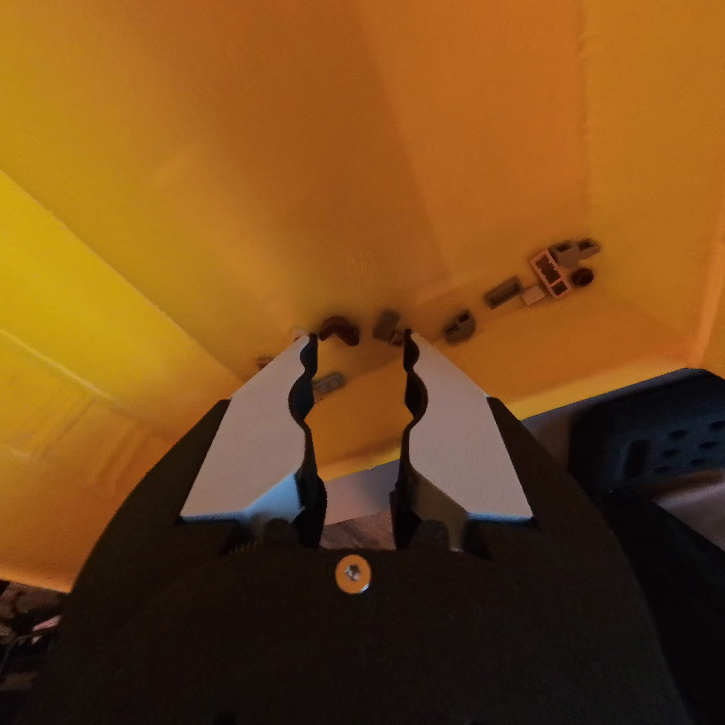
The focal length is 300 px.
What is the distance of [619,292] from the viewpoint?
0.128m

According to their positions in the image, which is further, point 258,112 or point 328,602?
point 258,112

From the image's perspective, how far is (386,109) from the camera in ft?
0.328

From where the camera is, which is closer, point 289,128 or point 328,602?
point 328,602

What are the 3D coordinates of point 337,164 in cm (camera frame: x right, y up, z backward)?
(-0.9, 7.1, -10.9)

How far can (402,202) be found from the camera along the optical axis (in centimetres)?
11.8

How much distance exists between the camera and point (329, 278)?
137 mm

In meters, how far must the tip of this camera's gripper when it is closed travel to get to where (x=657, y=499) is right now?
0.302

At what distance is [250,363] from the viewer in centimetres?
16.6

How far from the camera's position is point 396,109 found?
10.0cm

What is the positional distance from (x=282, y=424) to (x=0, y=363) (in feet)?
0.289

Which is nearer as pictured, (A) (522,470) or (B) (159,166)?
(A) (522,470)

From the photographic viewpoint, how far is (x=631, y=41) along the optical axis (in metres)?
0.079

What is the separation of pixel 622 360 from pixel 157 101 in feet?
0.598

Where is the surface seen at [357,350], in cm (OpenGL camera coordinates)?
(-0.3, 0.7, -16.3)

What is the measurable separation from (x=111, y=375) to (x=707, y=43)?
7.56 inches

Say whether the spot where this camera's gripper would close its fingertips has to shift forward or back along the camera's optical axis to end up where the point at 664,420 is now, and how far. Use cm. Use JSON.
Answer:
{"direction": "forward", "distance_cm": 3.0}

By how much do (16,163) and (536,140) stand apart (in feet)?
0.591

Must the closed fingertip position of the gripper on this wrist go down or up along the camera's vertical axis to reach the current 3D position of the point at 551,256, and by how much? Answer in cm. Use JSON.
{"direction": "up", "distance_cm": 3.1}

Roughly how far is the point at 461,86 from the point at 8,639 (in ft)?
14.127

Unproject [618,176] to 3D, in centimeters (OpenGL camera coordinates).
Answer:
(8.6, 6.2, -10.2)

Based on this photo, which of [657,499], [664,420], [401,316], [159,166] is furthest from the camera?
[657,499]

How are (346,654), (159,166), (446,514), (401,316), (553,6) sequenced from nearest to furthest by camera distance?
(346,654) → (446,514) → (553,6) → (159,166) → (401,316)

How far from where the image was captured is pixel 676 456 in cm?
20.5

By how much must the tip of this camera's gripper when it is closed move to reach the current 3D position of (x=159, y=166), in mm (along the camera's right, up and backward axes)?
(-71, 55, 45)

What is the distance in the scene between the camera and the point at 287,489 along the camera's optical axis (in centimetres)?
6.9

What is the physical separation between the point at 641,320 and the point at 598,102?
0.254 feet
